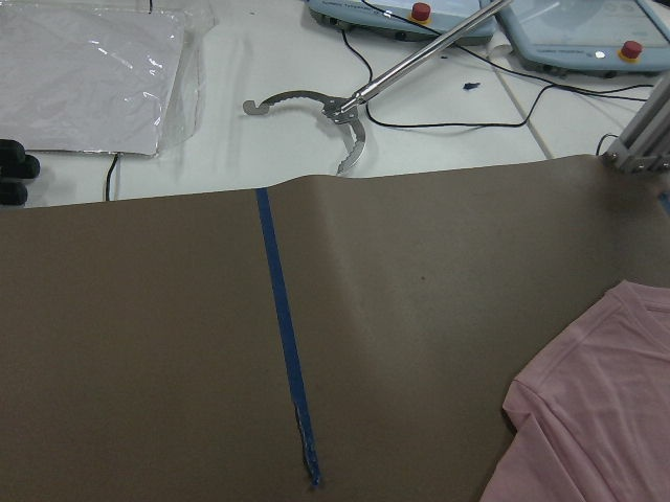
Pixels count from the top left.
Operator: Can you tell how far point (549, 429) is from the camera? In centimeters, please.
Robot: 34.6 centimeters
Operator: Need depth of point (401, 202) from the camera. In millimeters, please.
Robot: 455 millimeters
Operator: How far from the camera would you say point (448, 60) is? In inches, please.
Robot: 30.4 inches
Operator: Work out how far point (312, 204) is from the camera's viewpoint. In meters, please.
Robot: 0.440 meters
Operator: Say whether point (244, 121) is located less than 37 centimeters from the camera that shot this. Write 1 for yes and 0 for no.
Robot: 0
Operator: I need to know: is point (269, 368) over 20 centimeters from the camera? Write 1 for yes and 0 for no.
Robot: 1
